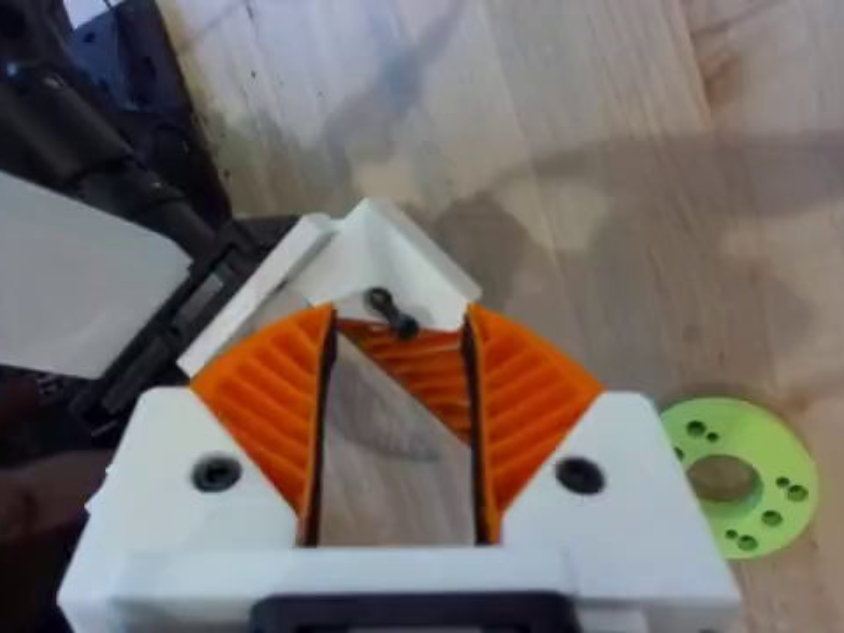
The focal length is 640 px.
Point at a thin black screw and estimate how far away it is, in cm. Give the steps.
Location: (378, 298)
Edges: (369, 289), (414, 337)
Apparent size = √((414 - 369)² + (337 - 289)²) = 66 px
Real size ≈ 2.2 cm
Depth = focal length · real size / apparent size = 640 · 2.2 / 66 = 21.3 cm
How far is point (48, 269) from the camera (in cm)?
19.5
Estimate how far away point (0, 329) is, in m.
0.198
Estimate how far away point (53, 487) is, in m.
1.166
